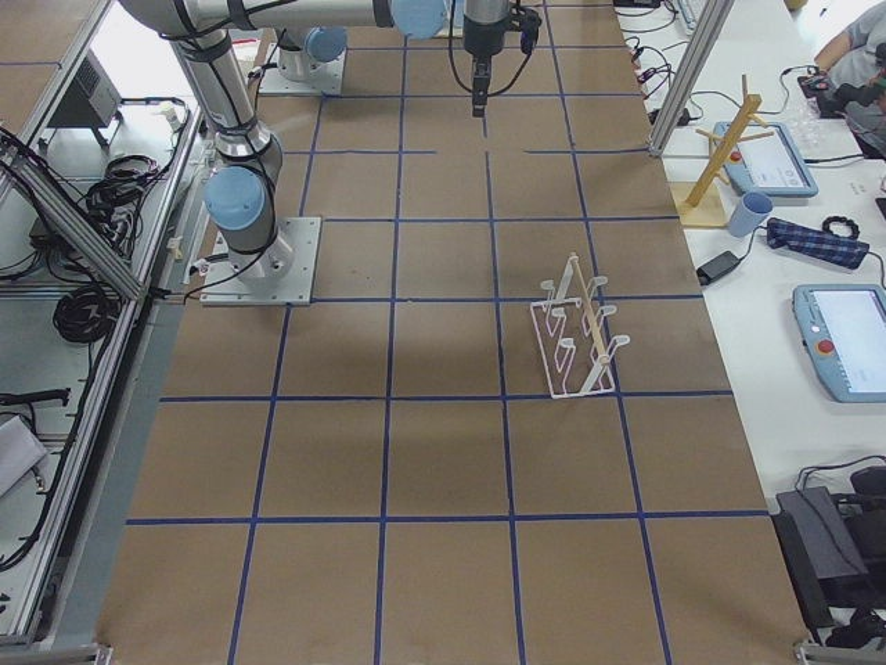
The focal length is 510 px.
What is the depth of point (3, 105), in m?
1.477
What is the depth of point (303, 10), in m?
0.694
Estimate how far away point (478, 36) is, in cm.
85.4
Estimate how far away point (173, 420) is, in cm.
103.9
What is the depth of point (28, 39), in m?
1.636
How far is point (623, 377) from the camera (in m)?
1.079
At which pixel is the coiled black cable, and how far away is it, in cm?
(80, 316), 193.9 cm
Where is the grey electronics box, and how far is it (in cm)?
(93, 100), 220.0 cm
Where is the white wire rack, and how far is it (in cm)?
(577, 348), 111.0 cm
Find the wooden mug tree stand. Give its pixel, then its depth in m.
(695, 204), 1.397 m
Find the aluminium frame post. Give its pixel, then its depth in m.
(710, 27), 1.103 m
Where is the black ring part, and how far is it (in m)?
(854, 230), 1.353 m
